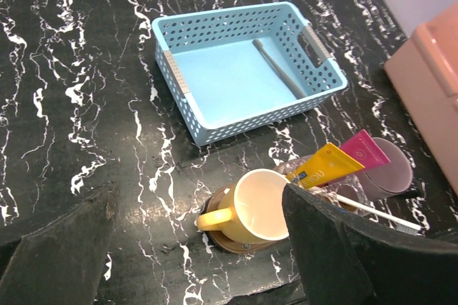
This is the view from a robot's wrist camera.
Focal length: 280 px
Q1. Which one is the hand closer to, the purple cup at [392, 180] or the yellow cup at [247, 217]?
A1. yellow cup

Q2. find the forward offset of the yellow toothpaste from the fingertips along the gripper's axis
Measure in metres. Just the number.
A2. 0.110

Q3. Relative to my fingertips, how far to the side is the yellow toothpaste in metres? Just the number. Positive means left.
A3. -0.146

